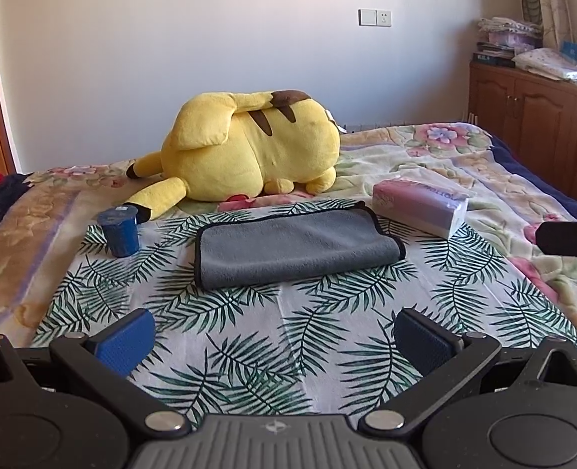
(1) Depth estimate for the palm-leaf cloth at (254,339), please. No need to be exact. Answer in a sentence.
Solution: The palm-leaf cloth at (254,339) has a depth from the camera of 383 millimeters.
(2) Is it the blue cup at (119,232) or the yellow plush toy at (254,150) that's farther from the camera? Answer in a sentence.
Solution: Seen from the camera, of the blue cup at (119,232) and the yellow plush toy at (254,150) the further one is the yellow plush toy.
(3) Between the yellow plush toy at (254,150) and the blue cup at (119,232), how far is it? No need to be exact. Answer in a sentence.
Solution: Going straight from the blue cup at (119,232) to the yellow plush toy at (254,150) covers 324 millimeters.
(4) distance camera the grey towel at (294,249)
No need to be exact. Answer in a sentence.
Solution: The grey towel at (294,249) appears at a camera distance of 517 millimeters.
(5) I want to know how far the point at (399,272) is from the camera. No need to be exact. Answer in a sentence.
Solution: From the viewpoint of this photo, the point at (399,272) is 482 millimeters away.
